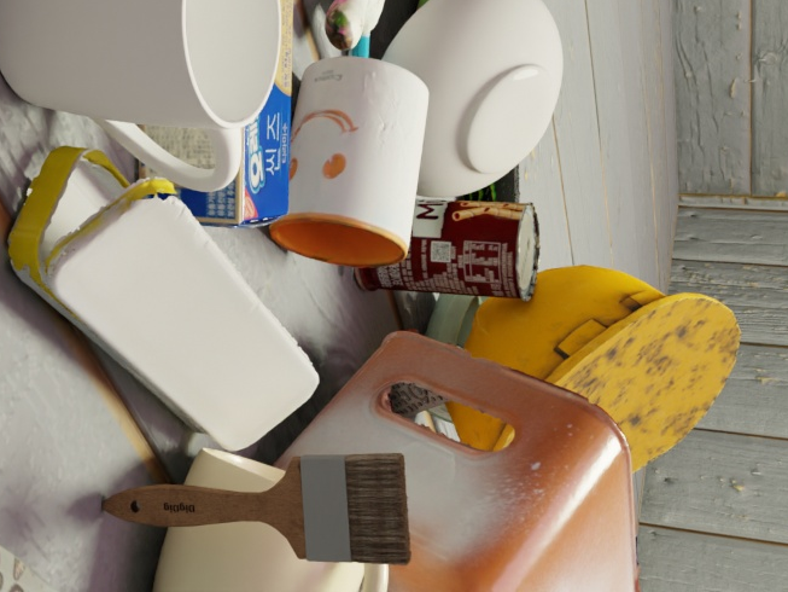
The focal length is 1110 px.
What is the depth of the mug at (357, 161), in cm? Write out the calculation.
Edge pixels: (377, 59), (334, 264)
Physical size across the line of sight ≈ 12.6 cm
Size in pixels = √((377 − 334)² + (264 − 59)²) = 209 px
Depth = focal length × physical size / size in pixels = 1110 × 12.6 / 209 = 66.9 cm
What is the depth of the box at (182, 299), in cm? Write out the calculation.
Edge pixels: (32, 168), (304, 403)
Physical size across the line of sight ≈ 16.6 cm
Size in pixels = √((304 − 32)² + (403 − 168)²) = 359 px
Depth = focal length × physical size / size in pixels = 1110 × 16.6 / 359 = 51.3 cm
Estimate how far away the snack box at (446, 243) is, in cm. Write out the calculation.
Edge pixels: (355, 271), (535, 283)
Physical size across the line of sight ≈ 12.9 cm
Size in pixels = √((535 − 355)² + (283 − 271)²) = 180 px
Depth = focal length × physical size / size in pixels = 1110 × 12.9 / 180 = 79.5 cm
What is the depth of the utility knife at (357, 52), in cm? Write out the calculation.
Edge pixels: (358, 39), (358, 268)
Physical size across the line of sight ≈ 15.8 cm
Size in pixels = 268 − 39 = 229 px
Depth = focal length × physical size / size in pixels = 1110 × 15.8 / 229 = 76.6 cm
